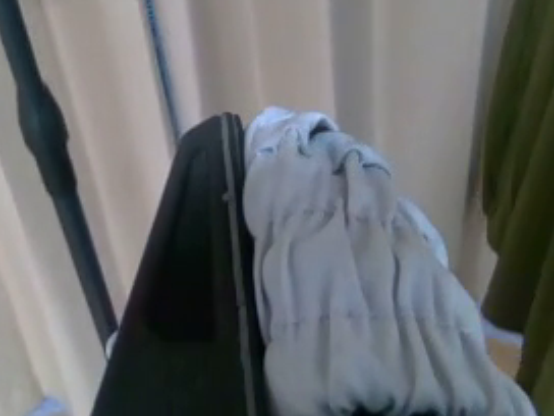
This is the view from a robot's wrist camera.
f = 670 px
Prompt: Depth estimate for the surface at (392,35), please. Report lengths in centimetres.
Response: 75.9 cm

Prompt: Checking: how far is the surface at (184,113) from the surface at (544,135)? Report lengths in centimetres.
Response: 37.1 cm

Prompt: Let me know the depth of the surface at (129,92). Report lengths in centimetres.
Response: 70.8 cm

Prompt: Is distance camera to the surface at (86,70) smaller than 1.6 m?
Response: Yes

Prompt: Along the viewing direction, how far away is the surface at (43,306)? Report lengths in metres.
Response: 0.895 m

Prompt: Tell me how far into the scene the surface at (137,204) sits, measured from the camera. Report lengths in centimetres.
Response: 82.0 cm

